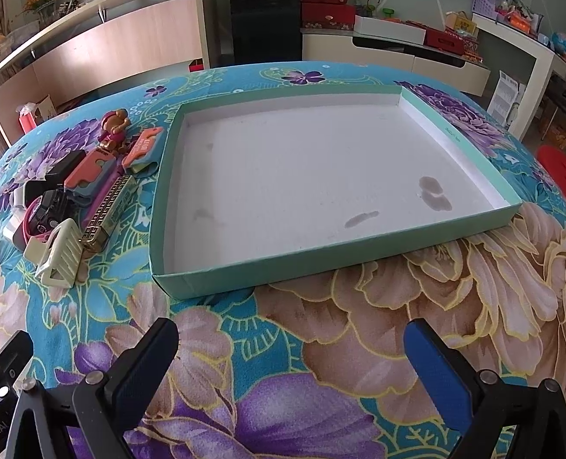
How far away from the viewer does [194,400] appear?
116 mm

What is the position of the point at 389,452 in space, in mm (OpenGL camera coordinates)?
(55, -115, -94)

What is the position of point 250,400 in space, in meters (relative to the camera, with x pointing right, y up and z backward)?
(-0.017, -0.088, -0.117)

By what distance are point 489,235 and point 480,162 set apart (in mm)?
81

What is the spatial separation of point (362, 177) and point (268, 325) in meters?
0.147

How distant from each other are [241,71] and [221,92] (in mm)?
87

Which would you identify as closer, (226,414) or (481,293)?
(226,414)

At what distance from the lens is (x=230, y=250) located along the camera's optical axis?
0.178 m

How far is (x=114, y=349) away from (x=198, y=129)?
245 millimetres

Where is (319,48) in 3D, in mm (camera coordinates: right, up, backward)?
(176, 916, -1116)

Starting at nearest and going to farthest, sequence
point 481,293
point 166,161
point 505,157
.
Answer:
point 481,293, point 166,161, point 505,157

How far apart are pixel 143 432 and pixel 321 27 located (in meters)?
1.649

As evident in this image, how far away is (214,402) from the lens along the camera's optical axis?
0.381ft

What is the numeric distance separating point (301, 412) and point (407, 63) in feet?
5.384

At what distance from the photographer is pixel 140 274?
6.57 inches

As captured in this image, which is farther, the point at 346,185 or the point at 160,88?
the point at 160,88

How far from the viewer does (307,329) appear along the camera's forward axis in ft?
0.467

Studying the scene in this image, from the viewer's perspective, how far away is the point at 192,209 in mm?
204

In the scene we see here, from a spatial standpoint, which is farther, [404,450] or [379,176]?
[379,176]

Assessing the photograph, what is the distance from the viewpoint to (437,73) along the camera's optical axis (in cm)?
122.1

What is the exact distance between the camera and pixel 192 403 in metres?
0.115

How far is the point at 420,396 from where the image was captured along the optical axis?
0.111 m

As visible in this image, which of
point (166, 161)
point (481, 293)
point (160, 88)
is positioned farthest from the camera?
point (160, 88)
